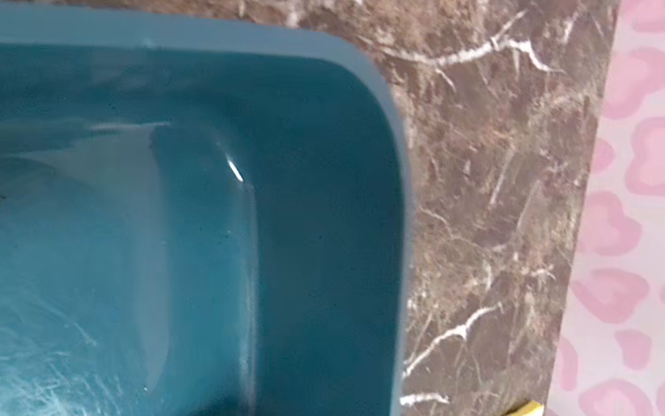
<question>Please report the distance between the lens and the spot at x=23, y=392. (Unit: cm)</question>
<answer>about 14.3 centimetres</answer>
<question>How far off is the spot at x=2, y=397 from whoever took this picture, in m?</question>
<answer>about 0.138 metres</answer>
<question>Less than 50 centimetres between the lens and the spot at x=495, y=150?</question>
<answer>yes</answer>
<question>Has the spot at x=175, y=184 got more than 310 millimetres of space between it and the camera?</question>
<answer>no</answer>
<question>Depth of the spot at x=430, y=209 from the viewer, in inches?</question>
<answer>about 13.1 inches</answer>
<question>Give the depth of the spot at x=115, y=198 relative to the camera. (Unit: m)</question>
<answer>about 0.164 metres</answer>
